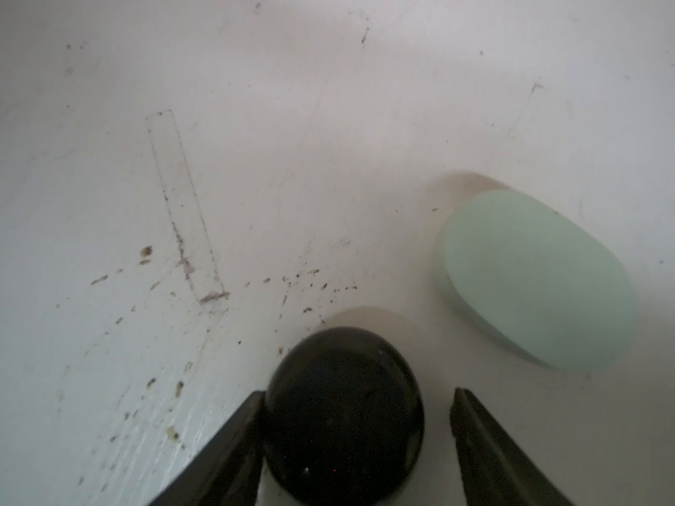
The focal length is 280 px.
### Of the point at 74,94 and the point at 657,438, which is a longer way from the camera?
The point at 74,94

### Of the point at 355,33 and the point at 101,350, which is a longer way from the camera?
The point at 355,33

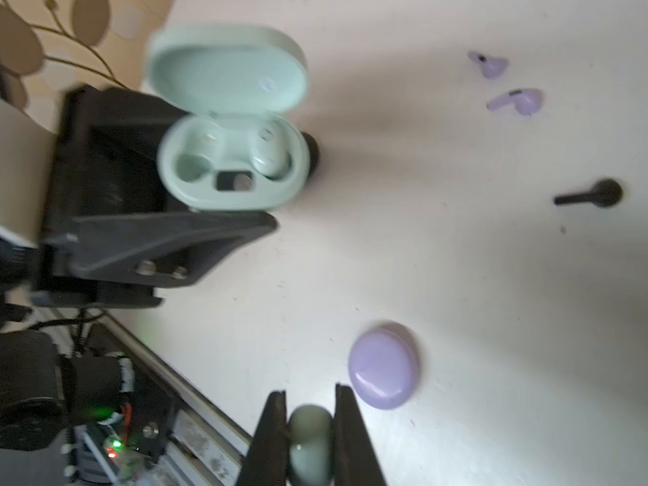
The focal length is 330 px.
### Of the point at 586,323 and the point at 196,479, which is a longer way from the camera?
The point at 196,479

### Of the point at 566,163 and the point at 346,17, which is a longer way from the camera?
The point at 346,17

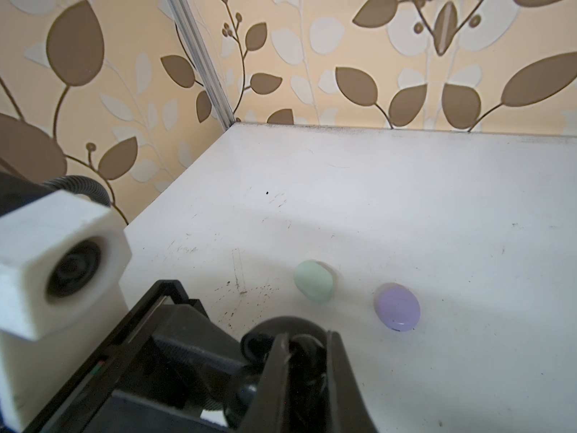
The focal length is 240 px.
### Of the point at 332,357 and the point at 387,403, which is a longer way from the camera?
The point at 387,403

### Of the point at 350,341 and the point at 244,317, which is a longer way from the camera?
The point at 244,317

